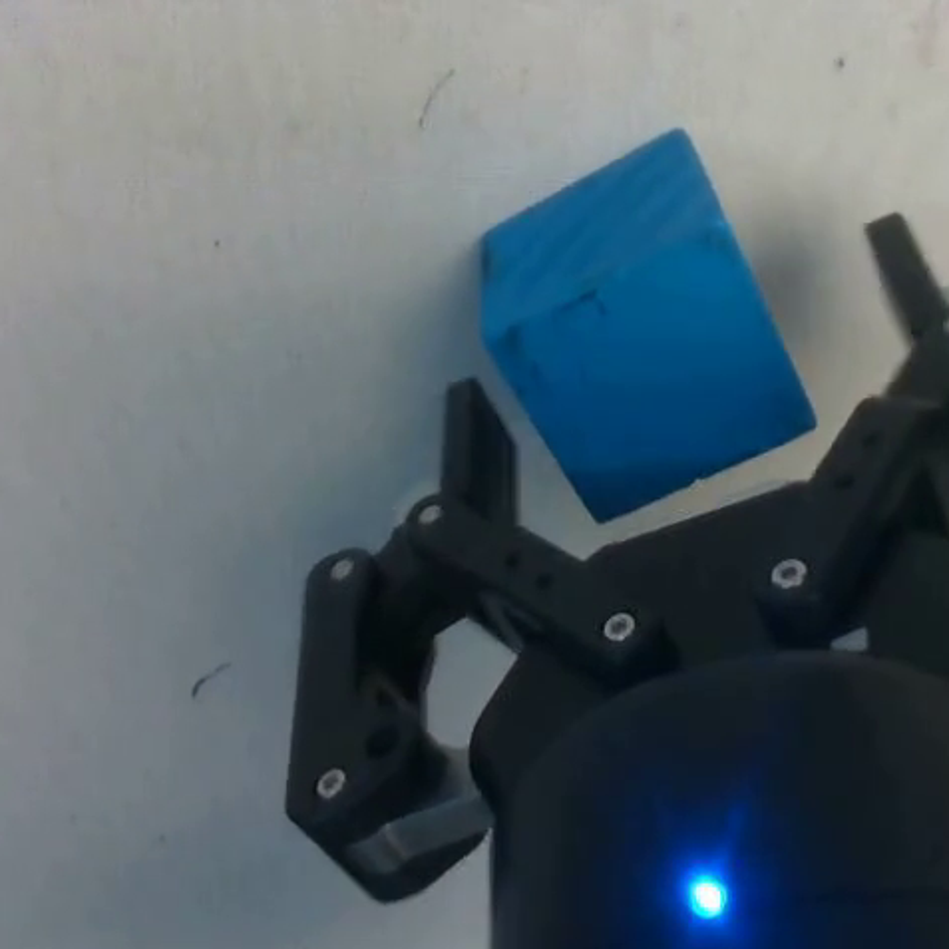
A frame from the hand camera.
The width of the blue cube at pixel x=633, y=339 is 4.7 centimetres.
